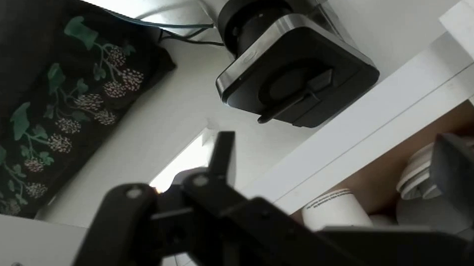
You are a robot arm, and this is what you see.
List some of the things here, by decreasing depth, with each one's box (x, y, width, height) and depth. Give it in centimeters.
- white paper cup: [396, 196, 73, 38]; 37.6 cm
- white paper cup: [302, 189, 70, 42]; 31.0 cm

